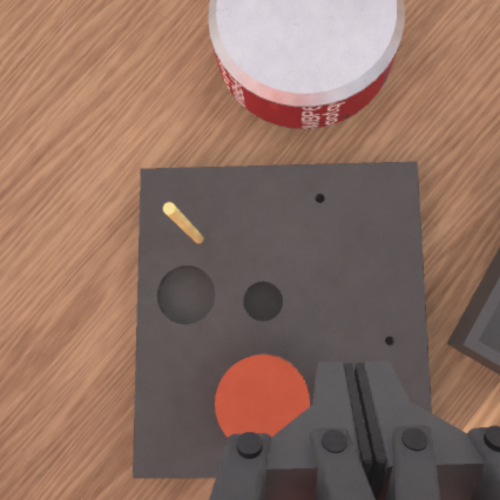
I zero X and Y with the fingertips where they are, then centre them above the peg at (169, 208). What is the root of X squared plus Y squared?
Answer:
about 3.0 inches
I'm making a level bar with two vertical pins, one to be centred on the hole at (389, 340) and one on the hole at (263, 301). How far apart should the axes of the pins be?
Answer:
about 2.2 inches
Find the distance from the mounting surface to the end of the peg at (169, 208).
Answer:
about 2.4 inches
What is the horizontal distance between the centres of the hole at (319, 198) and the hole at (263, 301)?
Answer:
about 2.1 inches
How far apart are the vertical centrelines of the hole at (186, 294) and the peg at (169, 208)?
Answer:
about 1.0 inches
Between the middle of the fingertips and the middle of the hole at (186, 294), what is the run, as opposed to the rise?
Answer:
about 2.6 inches
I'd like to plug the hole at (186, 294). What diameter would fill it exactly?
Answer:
about 1.0 inches
